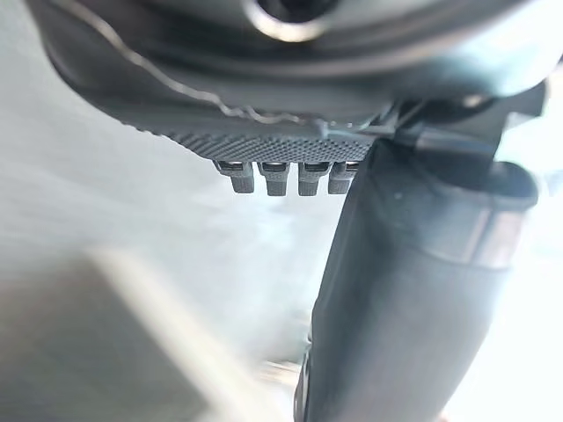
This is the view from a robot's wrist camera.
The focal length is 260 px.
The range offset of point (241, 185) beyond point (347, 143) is 9 cm.
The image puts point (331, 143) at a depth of 7 cm.
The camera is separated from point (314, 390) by 7 cm.
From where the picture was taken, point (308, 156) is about 9 cm away.
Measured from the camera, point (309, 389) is 7 cm away.
